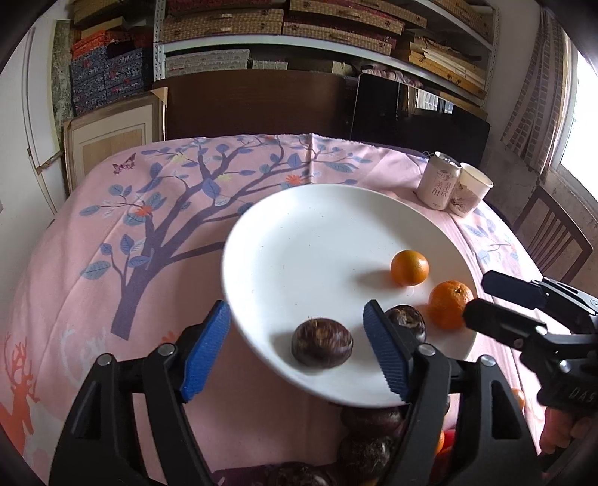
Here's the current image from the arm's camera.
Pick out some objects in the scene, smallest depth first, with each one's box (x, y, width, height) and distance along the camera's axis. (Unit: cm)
1. brown chestnut: [341, 407, 62, 30]; 10.6 cm
2. brown chestnut: [291, 318, 62, 51]; 14.3 cm
3. brown chestnut: [385, 305, 41, 38]; 16.6 cm
4. white round plate: [222, 184, 253, 223]; 23.3 cm
5. paper cup: [449, 163, 44, 54]; 29.3 cm

